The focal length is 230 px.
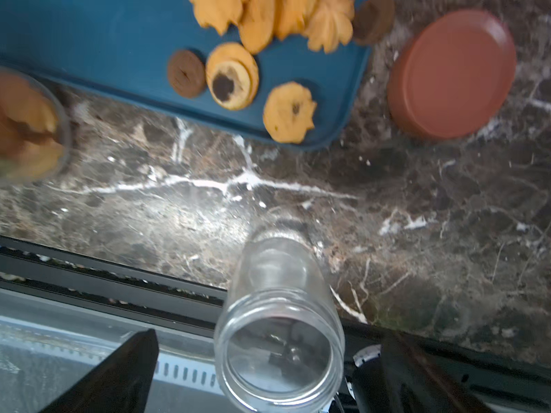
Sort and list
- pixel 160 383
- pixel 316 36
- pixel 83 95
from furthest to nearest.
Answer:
pixel 160 383 > pixel 83 95 > pixel 316 36

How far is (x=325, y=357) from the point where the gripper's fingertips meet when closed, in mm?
68

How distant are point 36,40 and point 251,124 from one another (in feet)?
0.604

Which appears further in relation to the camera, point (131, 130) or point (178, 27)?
point (131, 130)

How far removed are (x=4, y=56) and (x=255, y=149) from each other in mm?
217

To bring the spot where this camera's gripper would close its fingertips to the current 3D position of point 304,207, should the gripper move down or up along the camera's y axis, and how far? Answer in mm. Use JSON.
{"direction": "up", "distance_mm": 52}

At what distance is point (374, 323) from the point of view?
0.809 feet

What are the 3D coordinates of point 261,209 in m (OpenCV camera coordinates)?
(-0.014, 0.003, 0.219)

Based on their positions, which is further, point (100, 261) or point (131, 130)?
point (100, 261)

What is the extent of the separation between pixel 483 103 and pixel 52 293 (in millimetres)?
430

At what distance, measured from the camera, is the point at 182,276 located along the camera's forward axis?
0.768 feet

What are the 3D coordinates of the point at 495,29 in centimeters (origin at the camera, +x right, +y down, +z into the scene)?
(15.3, -11.6, 17.0)

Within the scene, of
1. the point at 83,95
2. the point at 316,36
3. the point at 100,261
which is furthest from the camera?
the point at 100,261

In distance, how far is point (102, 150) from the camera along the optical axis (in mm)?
206

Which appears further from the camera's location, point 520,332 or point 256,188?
point 520,332

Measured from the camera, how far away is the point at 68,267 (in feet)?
0.767

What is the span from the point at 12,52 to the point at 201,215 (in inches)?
7.68

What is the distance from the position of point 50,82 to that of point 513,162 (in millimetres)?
406

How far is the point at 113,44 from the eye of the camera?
0.184m

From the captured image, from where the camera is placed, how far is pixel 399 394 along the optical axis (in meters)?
0.082

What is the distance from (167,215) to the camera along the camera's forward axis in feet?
0.721

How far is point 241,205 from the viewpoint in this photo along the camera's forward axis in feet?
0.716

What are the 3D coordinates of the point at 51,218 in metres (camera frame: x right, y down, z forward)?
(-0.221, 0.011, 0.220)

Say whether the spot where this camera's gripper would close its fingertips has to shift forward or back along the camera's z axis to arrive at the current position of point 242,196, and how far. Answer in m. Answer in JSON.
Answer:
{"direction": "forward", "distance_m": 0.122}

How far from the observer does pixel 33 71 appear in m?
0.183

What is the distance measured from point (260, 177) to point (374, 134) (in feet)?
0.346

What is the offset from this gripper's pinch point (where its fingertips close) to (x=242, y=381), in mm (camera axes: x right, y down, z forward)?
(-18, 48, 45)
